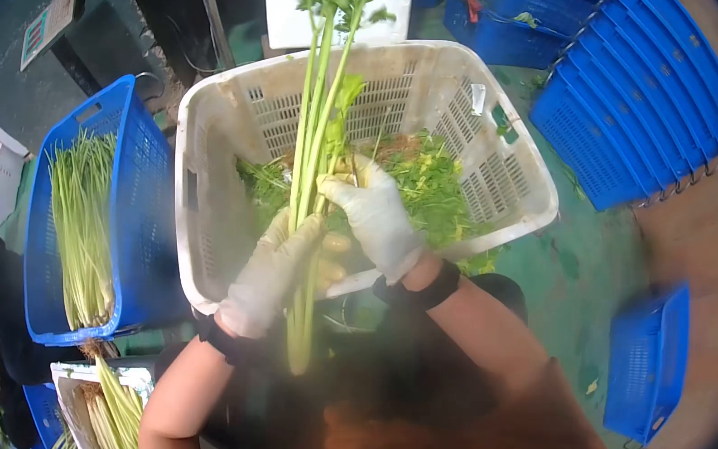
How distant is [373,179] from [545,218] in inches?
14.31

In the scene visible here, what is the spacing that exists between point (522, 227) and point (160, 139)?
90.6 centimetres

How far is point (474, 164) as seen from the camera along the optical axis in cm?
67.8

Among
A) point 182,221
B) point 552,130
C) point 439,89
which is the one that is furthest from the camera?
point 552,130

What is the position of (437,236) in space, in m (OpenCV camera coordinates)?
(0.211, 0.032, 0.730)

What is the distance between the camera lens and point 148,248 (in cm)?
48.1

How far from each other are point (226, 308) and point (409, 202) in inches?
21.80

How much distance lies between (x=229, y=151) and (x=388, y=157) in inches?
17.99

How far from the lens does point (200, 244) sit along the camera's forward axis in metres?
0.421

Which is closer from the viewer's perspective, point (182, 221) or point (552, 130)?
point (182, 221)

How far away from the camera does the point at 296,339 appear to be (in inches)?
12.08

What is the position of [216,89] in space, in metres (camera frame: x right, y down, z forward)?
(-0.295, -0.281, 0.475)

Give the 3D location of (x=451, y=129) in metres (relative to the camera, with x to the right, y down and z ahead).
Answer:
(0.266, -0.273, 0.741)

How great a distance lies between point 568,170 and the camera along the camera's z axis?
88.7cm

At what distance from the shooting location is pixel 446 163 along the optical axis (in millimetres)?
781

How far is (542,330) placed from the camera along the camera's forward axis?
66.5 cm

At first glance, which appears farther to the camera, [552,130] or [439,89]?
[552,130]

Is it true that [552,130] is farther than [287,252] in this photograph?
Yes

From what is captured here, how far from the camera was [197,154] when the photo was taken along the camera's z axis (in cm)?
47.9

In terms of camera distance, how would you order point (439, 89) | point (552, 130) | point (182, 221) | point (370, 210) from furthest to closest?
point (552, 130)
point (439, 89)
point (182, 221)
point (370, 210)

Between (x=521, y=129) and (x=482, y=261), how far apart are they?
16.27 inches

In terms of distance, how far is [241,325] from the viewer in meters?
0.235

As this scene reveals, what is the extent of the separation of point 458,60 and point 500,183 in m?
0.322
